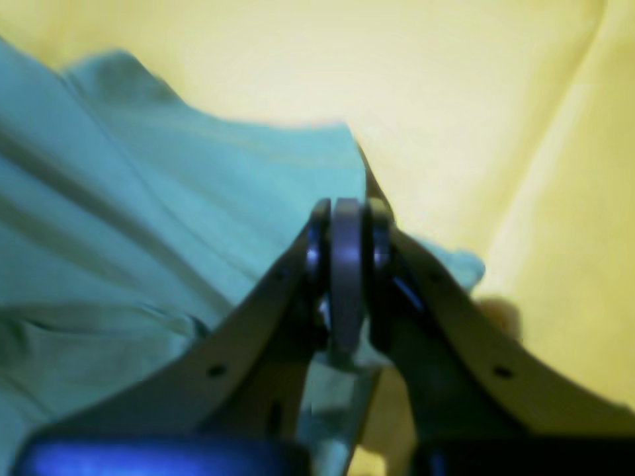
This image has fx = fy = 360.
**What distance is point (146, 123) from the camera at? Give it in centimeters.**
18.1

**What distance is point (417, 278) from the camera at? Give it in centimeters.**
8.1

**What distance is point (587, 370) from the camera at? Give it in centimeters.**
16.4

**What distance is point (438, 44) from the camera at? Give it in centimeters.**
18.5

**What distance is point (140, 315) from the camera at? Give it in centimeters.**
18.0

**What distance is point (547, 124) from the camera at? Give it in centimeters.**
17.5

